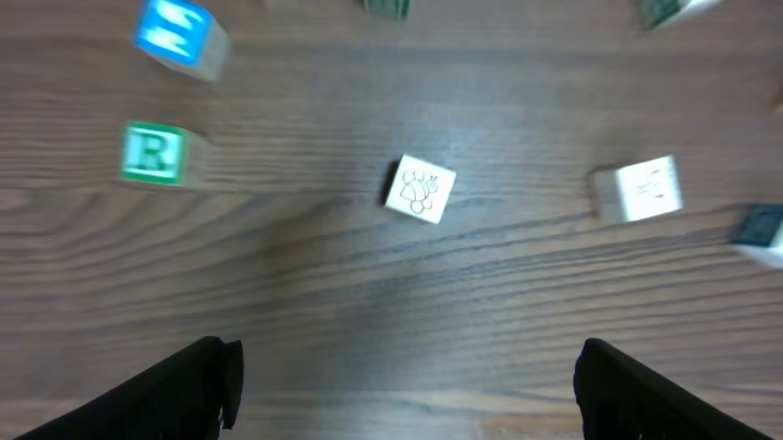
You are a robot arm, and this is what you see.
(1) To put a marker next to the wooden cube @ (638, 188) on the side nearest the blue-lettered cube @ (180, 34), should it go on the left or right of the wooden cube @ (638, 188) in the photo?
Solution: Left
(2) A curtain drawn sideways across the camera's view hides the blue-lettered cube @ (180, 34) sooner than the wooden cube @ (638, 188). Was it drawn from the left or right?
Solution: Left
